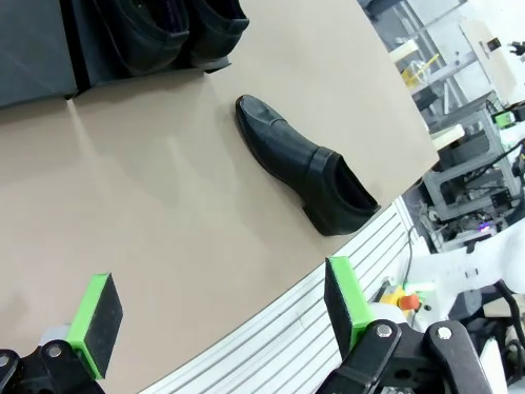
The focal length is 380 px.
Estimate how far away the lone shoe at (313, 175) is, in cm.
58.3
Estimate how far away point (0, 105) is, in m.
0.34
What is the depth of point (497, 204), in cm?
219.5
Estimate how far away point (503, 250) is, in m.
0.69
